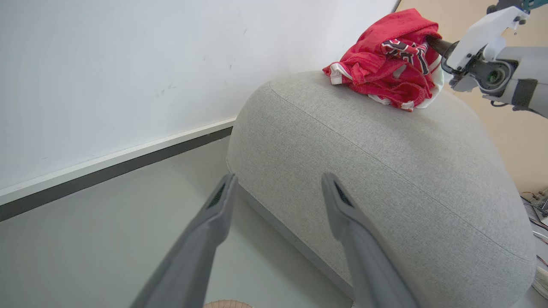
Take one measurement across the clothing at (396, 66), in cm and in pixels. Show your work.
Physical size ≈ 18.6 cm
Endpoints: (364, 31), (429, 103)
Size in the image = sqrt((429 - 364)^2 + (103 - 31)^2) = 97 px
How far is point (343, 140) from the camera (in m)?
0.33
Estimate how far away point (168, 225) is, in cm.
46.9
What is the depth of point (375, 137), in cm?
33.2
